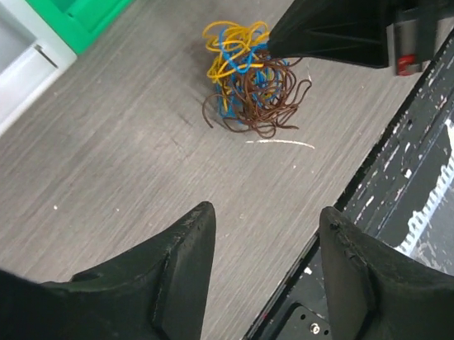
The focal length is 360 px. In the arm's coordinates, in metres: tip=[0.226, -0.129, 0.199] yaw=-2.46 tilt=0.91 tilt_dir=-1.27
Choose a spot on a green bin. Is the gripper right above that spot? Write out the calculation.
Green bin: pixel (87, 8)
Going straight down, the gripper lands at: (176, 178)
Error right in the picture ≈ -0.068 m
Error up in the picture ≈ 0.121 m
Picture right, in the arm's axes = (cos(yaw), sin(yaw)) = (cos(-2.46), sin(-2.46)) = (-0.777, -0.630)
Picture up, in the arm's axes = (-sin(yaw), cos(yaw)) = (0.630, -0.777)
Move = error right · picture right + error up · picture up = -0.068 · (-0.777, -0.630) + 0.121 · (0.630, -0.777) = (0.129, -0.051) m
Target = tip + move = (0.226, -0.129) + (0.129, -0.051) = (0.355, -0.180) m
Length of the move = √(0.129² + (-0.051)²) = 0.139 m
Lined up (within 0.02 m)? 0.139 ≥ 0.02, so no
